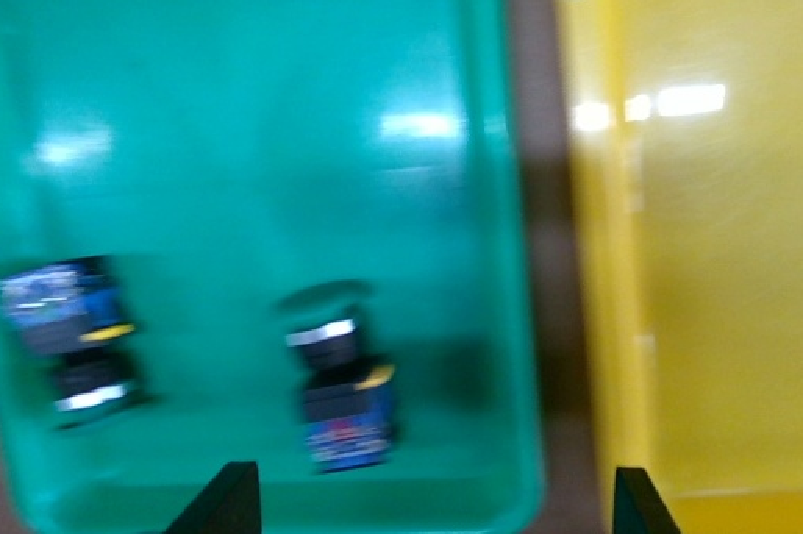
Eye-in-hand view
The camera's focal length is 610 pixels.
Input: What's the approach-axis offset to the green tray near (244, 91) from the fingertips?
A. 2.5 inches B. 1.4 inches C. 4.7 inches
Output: C
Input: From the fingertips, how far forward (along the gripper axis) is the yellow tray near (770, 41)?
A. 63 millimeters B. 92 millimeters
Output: B
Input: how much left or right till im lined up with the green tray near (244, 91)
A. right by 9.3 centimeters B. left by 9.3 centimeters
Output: B
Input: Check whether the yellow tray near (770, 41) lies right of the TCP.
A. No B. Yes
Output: B
